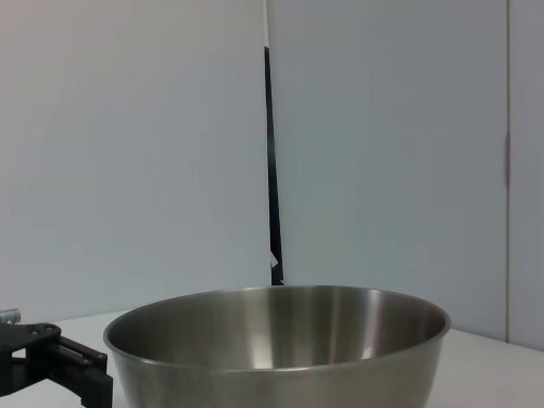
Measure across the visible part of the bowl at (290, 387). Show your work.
Real size ≈ 17.7 cm
Edge pixels: (124, 389), (430, 389)
Apparent size = 430 - 124 = 306 px
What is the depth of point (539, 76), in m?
0.58
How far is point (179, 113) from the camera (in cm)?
90.1
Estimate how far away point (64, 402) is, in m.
0.56
